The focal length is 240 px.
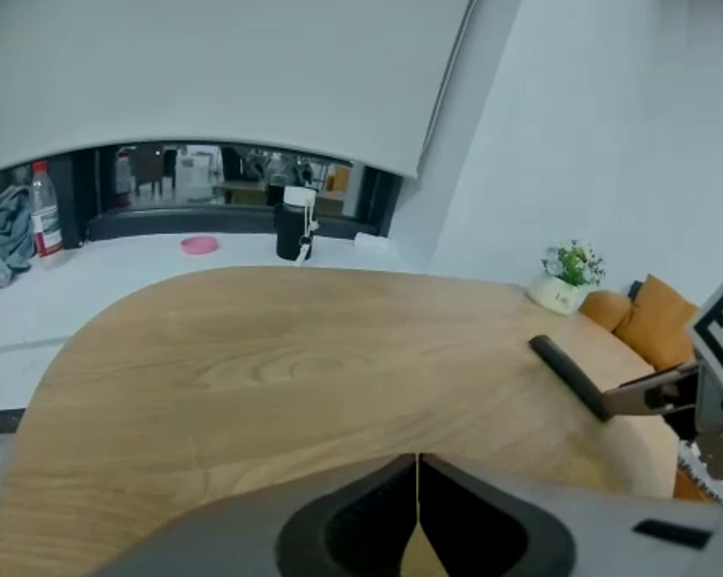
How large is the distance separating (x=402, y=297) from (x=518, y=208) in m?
0.55

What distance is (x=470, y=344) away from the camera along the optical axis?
0.27 meters

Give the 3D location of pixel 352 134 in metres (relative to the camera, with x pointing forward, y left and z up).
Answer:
(0.548, 0.032, 0.363)

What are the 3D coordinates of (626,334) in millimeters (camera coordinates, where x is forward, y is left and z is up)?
(585, -1012, -135)

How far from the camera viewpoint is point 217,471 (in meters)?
0.11

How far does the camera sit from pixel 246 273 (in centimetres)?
32.8

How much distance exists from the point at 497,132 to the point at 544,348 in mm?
529

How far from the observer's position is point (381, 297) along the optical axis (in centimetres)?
33.5

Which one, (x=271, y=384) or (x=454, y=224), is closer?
(x=271, y=384)

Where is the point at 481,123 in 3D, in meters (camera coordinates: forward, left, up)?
(0.476, -0.254, 0.395)

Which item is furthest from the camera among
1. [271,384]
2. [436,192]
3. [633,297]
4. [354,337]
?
[633,297]

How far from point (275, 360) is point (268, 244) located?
513 mm

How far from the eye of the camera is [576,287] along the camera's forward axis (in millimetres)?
430

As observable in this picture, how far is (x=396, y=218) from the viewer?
2.548ft

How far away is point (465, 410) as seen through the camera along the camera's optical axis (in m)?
0.17

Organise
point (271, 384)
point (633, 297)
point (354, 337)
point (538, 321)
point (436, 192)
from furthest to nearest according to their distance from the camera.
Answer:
point (633, 297), point (436, 192), point (538, 321), point (354, 337), point (271, 384)

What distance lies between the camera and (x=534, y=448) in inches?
5.34

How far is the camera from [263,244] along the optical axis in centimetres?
64.0

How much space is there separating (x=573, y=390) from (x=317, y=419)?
0.971 feet

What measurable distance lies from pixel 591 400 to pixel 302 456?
12.17 inches

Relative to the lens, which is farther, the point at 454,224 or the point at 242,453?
the point at 454,224

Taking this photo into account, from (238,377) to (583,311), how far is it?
0.83 meters

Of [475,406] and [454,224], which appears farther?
[454,224]
